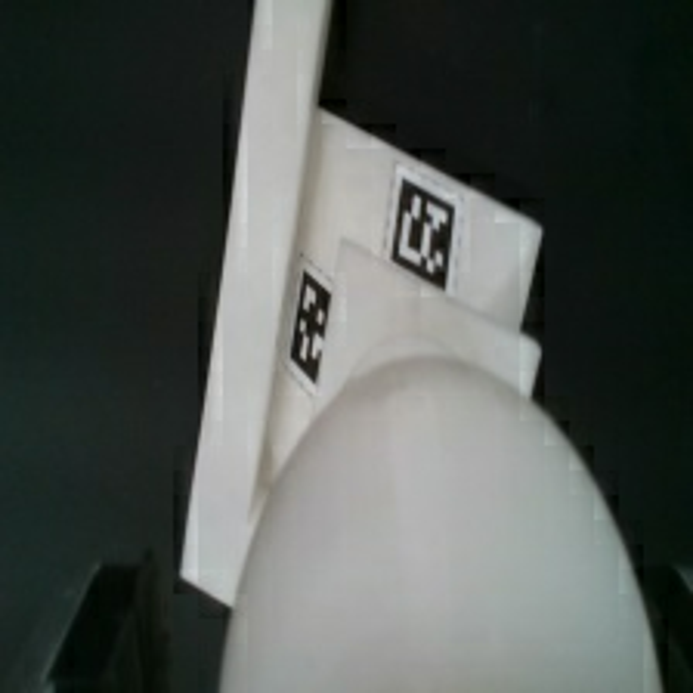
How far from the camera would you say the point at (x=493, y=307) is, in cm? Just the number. 17.5
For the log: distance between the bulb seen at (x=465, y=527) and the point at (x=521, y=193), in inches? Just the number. 5.7
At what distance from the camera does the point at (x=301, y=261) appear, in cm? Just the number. 17.9
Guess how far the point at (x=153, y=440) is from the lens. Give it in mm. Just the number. 203
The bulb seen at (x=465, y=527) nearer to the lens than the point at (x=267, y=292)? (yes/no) yes
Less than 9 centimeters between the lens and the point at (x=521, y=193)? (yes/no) no
